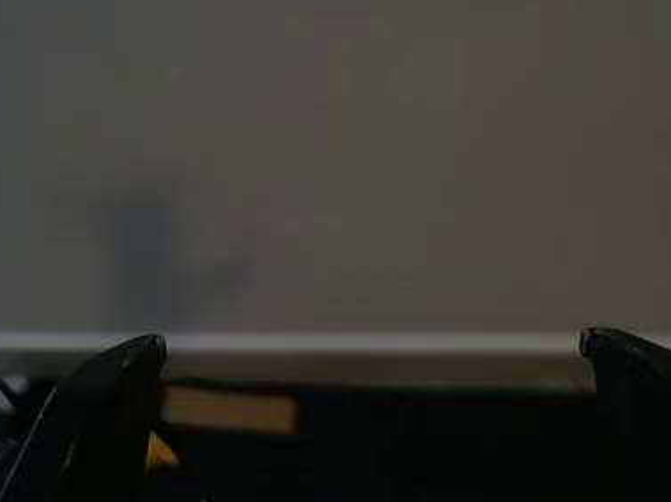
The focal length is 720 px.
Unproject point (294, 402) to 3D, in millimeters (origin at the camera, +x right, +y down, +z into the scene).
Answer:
(-46, 166, 789)

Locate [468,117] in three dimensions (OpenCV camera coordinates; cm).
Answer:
(8.3, -8.5, 45.2)

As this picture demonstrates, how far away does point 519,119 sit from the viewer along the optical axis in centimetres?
45.2

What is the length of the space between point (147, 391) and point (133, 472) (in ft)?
0.043

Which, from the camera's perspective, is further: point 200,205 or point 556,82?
point 200,205

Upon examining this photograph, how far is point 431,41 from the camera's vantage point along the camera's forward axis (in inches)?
15.89

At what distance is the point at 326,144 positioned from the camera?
47.8 centimetres

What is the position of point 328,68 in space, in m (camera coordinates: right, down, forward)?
(-0.005, -0.110, 0.424)

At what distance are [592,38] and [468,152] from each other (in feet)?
0.369

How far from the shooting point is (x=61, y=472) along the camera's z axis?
0.243ft

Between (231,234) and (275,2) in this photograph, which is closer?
(275,2)

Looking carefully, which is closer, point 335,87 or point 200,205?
point 335,87

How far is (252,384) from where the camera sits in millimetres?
796

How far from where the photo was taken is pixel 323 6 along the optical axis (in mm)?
387

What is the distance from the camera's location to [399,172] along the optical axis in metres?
0.499

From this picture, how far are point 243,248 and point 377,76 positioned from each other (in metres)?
0.218

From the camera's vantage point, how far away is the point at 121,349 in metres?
0.104

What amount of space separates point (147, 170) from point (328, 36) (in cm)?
18.1

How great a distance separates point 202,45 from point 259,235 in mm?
196

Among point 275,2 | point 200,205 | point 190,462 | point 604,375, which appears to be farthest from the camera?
point 190,462

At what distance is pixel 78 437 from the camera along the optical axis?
7.9cm

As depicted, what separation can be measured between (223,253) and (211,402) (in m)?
0.251

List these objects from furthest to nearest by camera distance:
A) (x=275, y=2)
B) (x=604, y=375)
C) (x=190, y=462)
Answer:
(x=190, y=462) > (x=275, y=2) > (x=604, y=375)
